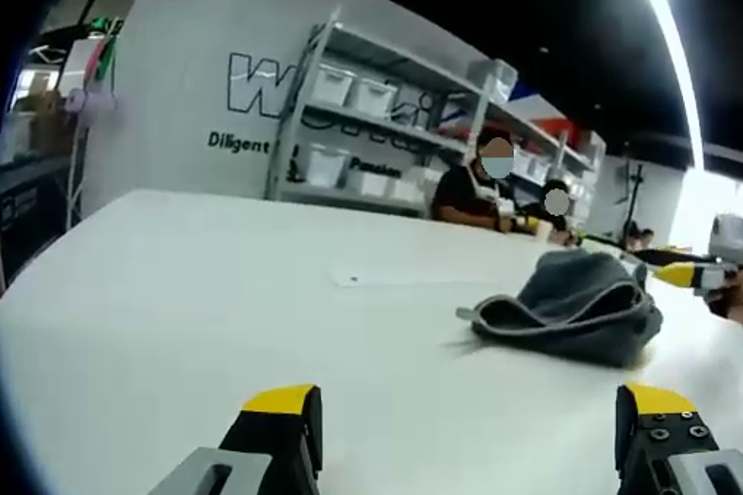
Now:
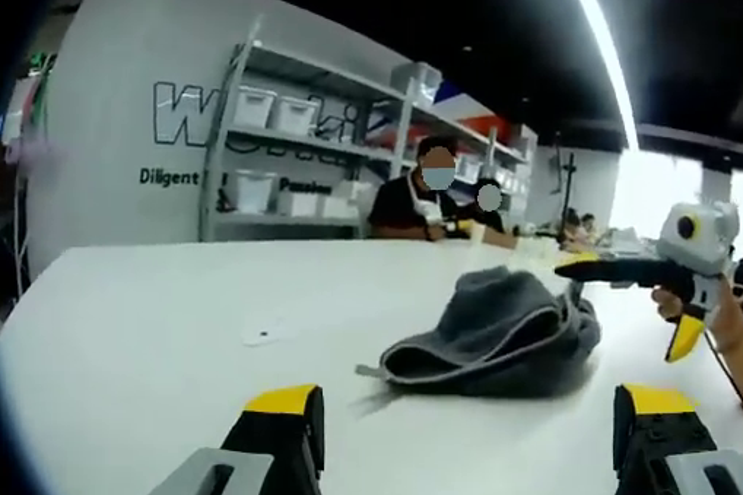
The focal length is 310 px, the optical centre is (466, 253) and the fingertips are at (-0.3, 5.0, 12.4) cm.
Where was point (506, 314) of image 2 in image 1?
[588, 285]
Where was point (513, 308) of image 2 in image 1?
[595, 280]
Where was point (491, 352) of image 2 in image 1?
[573, 316]
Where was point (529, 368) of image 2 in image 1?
[605, 336]
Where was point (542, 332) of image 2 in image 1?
[619, 305]
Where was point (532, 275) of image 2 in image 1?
[610, 255]
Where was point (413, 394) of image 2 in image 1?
[500, 346]
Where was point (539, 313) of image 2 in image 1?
[620, 285]
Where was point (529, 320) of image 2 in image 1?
[611, 290]
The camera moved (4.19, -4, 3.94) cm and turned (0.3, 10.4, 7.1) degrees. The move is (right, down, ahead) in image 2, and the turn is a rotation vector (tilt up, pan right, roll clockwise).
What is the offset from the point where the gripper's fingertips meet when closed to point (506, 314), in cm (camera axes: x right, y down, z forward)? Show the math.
Match in image 1: (588, 285)
Lens distortion: small
Corrected for the turn = (588, 285) rotated by (-0.3, -10.4, -7.1) degrees = (530, 274)
Parallax in y = 274 - 314 = -40 px
Pixels from centre = 274 - 253 = 21 px
Depth = (focal length × move down - pixels from centre × move ahead) / parallax = (310 × (-4) - 21 × 3.94) / (-40) = (-1240 - 82.74) / (-40) = -1322.74 / (-40) = 33.1 cm
Right of the camera ≈ 4.3 cm
Down from the camera ≈ 6.7 cm
From the fingertips = (right, down, depth) - fingertips = (4.3, 6.7, 33.1) - (-0.3, 5.0, 12.4) = (4.6, 1.7, 20.7) cm
Would the fingertips close on that exact spot? no
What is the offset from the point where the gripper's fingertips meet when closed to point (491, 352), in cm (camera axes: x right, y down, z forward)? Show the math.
Match in image 1: (573, 316)
Lens distortion: small
Corrected for the turn = (573, 316) rotated by (-0.3, -10.4, -7.1) degrees = (520, 305)
Parallax in y = 305 - 352 = -47 px
Pixels from centre = 305 - 253 = 52 px
Depth = (focal length × move down - pixels from centre × move ahead) / parallax = (310 × (-4) - 52 × 3.94) / (-47) = (-1240 - 204.88) / (-47) = -1444.88 / (-47) = 30.7 cm
Right of the camera ≈ 2.5 cm
Down from the camera ≈ 10.2 cm
From the fingertips = (right, down, depth) - fingertips = (2.5, 10.2, 30.7) - (-0.3, 5.0, 12.4) = (2.8, 5.2, 18.3) cm
Would the fingertips close on that exact spot? no
